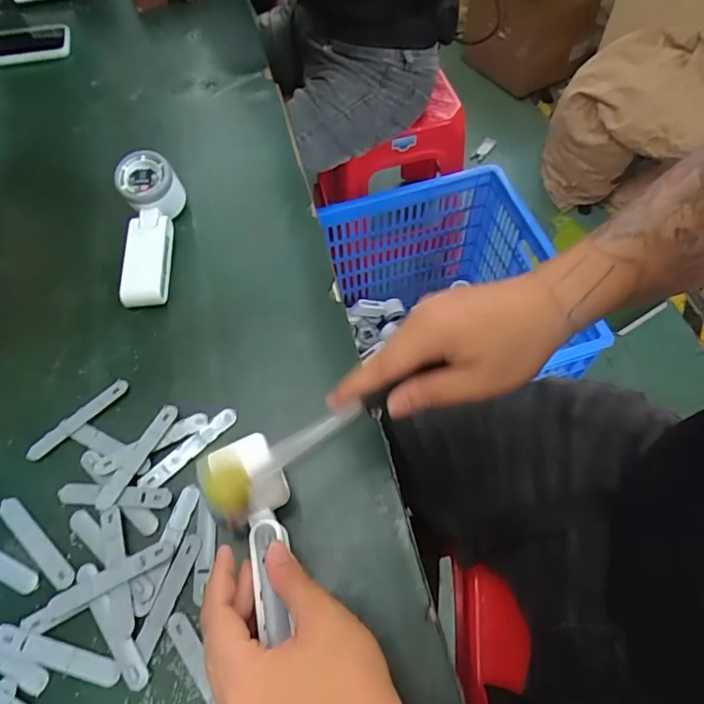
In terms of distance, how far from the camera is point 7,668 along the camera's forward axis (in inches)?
13.53

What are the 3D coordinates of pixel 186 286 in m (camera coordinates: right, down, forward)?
(-0.174, -0.068, 0.518)

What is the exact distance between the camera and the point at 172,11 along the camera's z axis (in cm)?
75.4

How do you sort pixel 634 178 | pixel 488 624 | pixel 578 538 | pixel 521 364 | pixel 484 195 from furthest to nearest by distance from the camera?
pixel 634 178 > pixel 484 195 > pixel 488 624 > pixel 578 538 > pixel 521 364

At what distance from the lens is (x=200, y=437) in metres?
0.422

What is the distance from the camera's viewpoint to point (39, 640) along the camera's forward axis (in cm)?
35.1

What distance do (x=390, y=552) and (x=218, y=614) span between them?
140mm

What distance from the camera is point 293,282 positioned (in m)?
0.528

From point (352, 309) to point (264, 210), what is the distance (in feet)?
2.270

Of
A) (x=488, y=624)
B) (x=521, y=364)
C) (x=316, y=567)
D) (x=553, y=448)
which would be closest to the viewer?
(x=521, y=364)

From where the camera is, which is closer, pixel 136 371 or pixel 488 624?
pixel 136 371

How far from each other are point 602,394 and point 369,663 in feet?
1.178

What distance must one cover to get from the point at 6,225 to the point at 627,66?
150.6 centimetres

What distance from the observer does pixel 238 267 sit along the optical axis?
1.785 ft

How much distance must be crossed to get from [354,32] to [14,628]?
3.199 feet

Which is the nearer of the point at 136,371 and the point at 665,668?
the point at 665,668

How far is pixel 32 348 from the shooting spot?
0.483 meters

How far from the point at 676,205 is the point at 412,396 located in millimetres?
220

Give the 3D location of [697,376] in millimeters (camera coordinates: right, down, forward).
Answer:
(887, 63, 1268)

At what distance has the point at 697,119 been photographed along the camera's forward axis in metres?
1.262

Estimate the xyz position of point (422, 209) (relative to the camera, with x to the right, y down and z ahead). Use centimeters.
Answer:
(15.5, -31.4, 108.4)

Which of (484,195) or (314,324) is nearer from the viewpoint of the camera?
(314,324)

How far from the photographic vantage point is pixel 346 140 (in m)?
0.949
